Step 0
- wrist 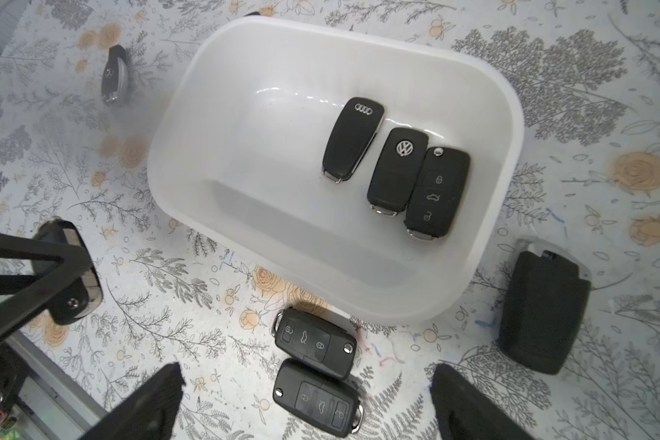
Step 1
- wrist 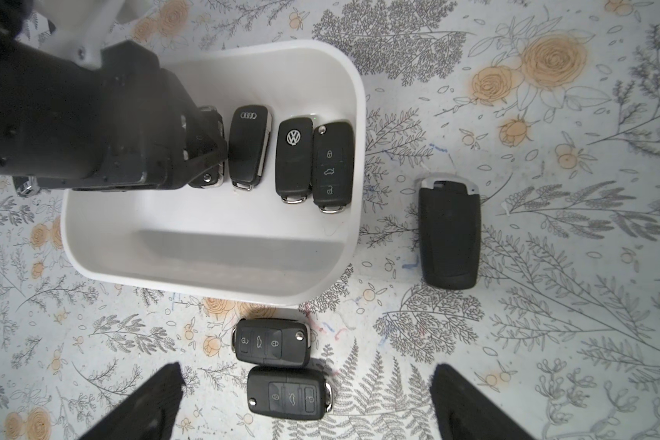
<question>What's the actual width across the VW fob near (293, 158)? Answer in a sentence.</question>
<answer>To grasp the VW fob near (293, 158), the gripper must open about 3.1 centimeters.</answer>
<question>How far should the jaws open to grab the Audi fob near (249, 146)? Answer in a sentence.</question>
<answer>The Audi fob near (249, 146) is roughly 3.7 centimeters across.</answer>
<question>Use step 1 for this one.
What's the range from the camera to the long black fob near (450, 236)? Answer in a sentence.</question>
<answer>Measured from the camera, the long black fob near (450, 236) is 18.1 centimeters away.</answer>
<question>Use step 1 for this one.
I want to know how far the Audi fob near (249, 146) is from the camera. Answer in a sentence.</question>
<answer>The depth of the Audi fob near (249, 146) is 22.7 centimeters.</answer>
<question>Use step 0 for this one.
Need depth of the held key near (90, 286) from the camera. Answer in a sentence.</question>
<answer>The depth at the held key near (90, 286) is 17.2 centimeters.</answer>
